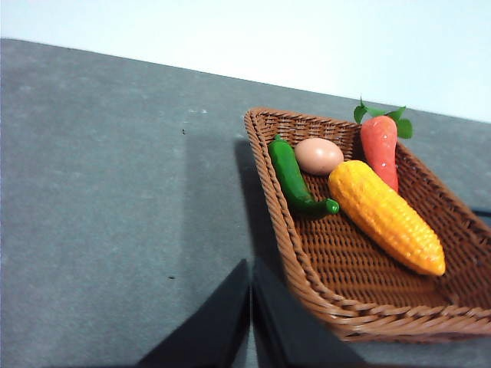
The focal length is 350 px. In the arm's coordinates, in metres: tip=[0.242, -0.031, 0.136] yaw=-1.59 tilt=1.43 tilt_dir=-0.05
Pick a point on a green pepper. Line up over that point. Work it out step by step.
Green pepper: pixel (293, 178)
Going straight down, the gripper lands: below the image
Error right in the image ~ 0.056 m
Error up in the image ~ 0.216 m
Image right, in the arm's axes = (cos(yaw), sin(yaw)) = (cos(-1.59), sin(-1.59)) = (-0.019, -1.000)
Image up, in the arm's axes = (-sin(yaw), cos(yaw)) = (1.000, -0.019)
Move = error right * image right + error up * image up = 0.056 * (-0.019, -1.000) + 0.216 * (1.000, -0.019) = (0.215, -0.060) m
Target = tip + move = (0.242, -0.031) + (0.215, -0.060) = (0.457, -0.091) m
Distance to move = sqrt(0.215**2 + (-0.060)**2) = 0.223 m
Lined up before the move (within 0.02 m)? 0.223 >= 0.02, so no
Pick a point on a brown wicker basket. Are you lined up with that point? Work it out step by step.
Brown wicker basket: pixel (307, 260)
Going straight down, the gripper lands: below the image
Error right in the image ~ 0.045 m
Error up in the image ~ 0.071 m
Image right, in the arm's axes = (cos(yaw), sin(yaw)) = (cos(-1.59), sin(-1.59)) = (-0.019, -1.000)
Image up, in the arm's axes = (-sin(yaw), cos(yaw)) = (1.000, -0.019)
Move = error right * image right + error up * image up = 0.045 * (-0.019, -1.000) + 0.071 * (1.000, -0.019) = (0.070, -0.046) m
Target = tip + move = (0.242, -0.031) + (0.070, -0.046) = (0.312, -0.077) m
Distance to move = sqrt(0.070**2 + (-0.046)**2) = 0.084 m
Lined up (within 0.02 m)? 0.084 >= 0.02, so no
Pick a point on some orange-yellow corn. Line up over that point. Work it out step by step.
Orange-yellow corn: pixel (387, 217)
Going straight down, the gripper lands: below the image
Error right in the image ~ 0.134 m
Error up in the image ~ 0.162 m
Image right, in the arm's axes = (cos(yaw), sin(yaw)) = (cos(-1.59), sin(-1.59)) = (-0.019, -1.000)
Image up, in the arm's axes = (-sin(yaw), cos(yaw)) = (1.000, -0.019)
Move = error right * image right + error up * image up = 0.134 * (-0.019, -1.000) + 0.162 * (1.000, -0.019) = (0.159, -0.137) m
Target = tip + move = (0.242, -0.031) + (0.159, -0.137) = (0.401, -0.168) m
Distance to move = sqrt(0.159**2 + (-0.137)**2) = 0.210 m
Lined up before the move (within 0.02 m)? 0.210 >= 0.02, so no
